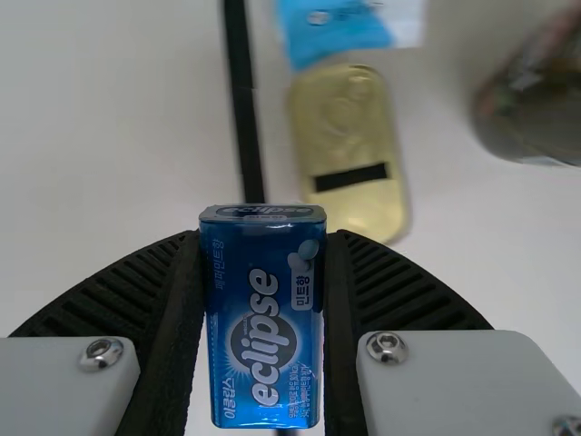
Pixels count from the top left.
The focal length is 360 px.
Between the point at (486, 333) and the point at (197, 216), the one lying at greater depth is the point at (197, 216).
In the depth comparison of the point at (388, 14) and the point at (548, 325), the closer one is the point at (388, 14).
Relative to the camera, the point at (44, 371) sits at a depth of 5.9 cm.
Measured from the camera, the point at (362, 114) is 19.0 cm away.
